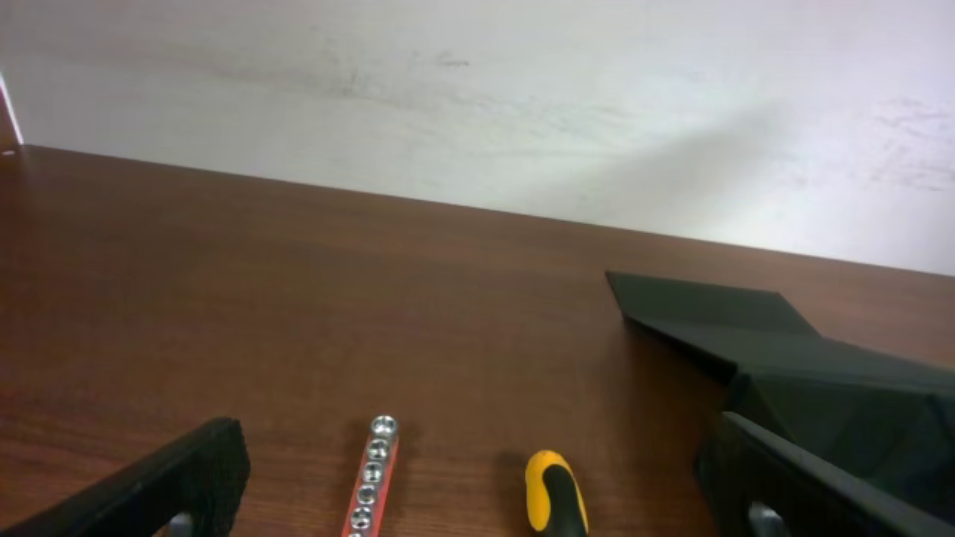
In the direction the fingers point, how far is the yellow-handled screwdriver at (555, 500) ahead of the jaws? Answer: Still 96mm.
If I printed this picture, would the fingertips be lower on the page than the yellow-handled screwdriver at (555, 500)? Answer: No.
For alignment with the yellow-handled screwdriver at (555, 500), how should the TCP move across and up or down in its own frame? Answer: Shift 39mm to the right and 139mm down.
